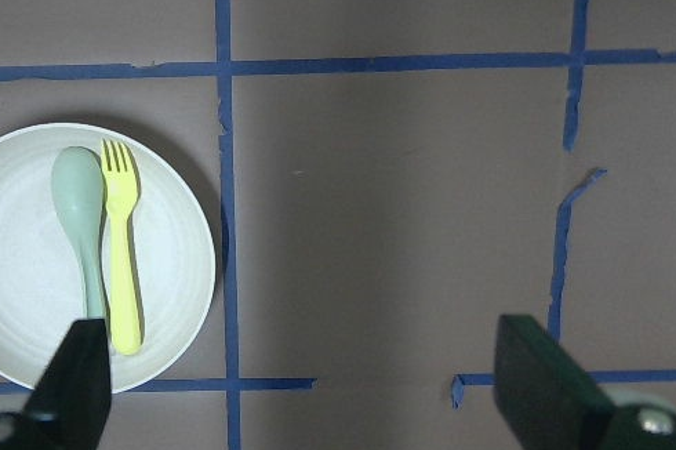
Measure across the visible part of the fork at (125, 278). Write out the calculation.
Actual span: about 15.5 cm
Opposite edges: (118, 143), (129, 354)
Apparent span = sqrt((129 - 118)^2 + (354 - 143)^2) = 211 px
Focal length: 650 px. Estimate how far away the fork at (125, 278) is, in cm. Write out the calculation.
Depth = focal length * actual span / apparent span = 650 * 15.5 / 211 = 47.7 cm
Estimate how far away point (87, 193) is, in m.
0.440
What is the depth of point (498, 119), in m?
0.444
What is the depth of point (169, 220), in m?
0.461
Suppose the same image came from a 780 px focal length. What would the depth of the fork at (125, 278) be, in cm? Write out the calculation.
Depth = focal length * actual span / apparent span = 780 * 15.5 / 211 = 57.3 cm
